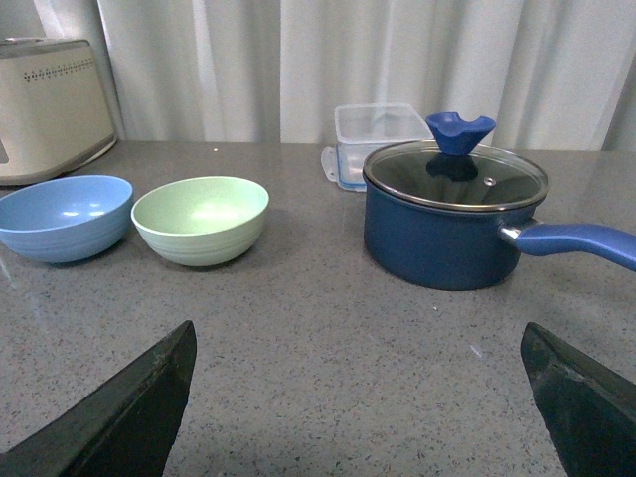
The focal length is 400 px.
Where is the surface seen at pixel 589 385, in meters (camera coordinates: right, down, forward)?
(0.054, 0.028, 0.077)

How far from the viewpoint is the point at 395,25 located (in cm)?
61.8

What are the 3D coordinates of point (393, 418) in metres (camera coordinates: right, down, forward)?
(0.046, 0.109, 0.244)

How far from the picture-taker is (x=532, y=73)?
66.1 cm

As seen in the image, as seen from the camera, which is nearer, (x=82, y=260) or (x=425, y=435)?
(x=425, y=435)

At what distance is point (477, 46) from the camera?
0.626 meters

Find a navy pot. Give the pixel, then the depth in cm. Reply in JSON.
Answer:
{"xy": [441, 238], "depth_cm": 32.2}

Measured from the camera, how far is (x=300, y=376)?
0.895ft

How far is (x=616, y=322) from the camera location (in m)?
0.321

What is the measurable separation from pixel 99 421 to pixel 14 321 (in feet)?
1.102

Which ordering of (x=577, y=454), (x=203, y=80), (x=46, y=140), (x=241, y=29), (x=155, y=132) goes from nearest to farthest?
(x=577, y=454) < (x=46, y=140) < (x=241, y=29) < (x=203, y=80) < (x=155, y=132)

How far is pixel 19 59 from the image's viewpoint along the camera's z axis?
49.8 cm

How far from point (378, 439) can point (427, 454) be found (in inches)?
1.13

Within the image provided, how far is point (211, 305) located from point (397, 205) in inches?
7.04

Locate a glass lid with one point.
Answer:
[455,174]

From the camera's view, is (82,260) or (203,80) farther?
(203,80)

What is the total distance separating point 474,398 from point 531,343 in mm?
184

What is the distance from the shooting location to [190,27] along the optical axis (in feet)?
2.130

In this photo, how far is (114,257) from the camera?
15.84 inches
